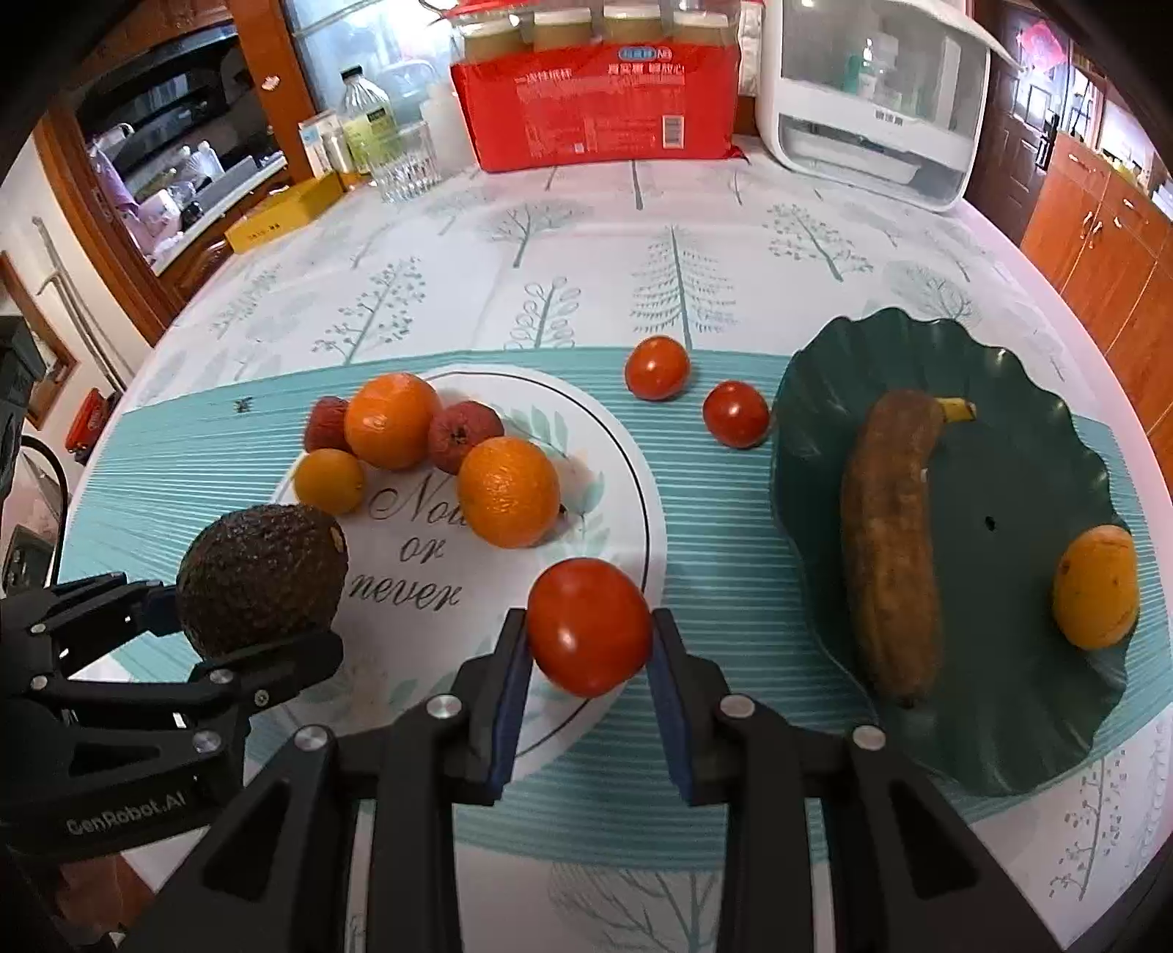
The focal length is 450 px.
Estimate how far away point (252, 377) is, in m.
0.260
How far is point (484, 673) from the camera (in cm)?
9.0
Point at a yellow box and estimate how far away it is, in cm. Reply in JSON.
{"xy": [282, 217], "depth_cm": 41.4}
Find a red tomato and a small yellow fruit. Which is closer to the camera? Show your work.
Red tomato: pixel (590, 624), depth: about 10.3 cm
Small yellow fruit: pixel (330, 481), depth: about 16.9 cm
Comparison: 10.3 < 16.9
Closer: red tomato
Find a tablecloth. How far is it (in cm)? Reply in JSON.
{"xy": [586, 278], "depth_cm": 25.8}
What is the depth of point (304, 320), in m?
0.286
